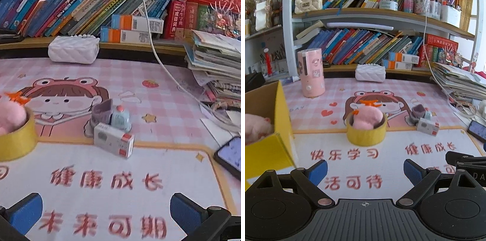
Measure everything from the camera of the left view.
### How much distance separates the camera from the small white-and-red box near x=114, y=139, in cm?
Approximately 28.2 cm.

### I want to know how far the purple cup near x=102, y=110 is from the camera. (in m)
Approximately 0.325 m.

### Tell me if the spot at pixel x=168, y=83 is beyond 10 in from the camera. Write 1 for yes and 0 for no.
1

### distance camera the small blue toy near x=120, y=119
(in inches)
Approximately 12.1 in.

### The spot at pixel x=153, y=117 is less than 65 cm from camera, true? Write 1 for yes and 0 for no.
1

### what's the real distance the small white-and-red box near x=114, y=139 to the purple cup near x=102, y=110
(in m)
Approximately 0.061 m.

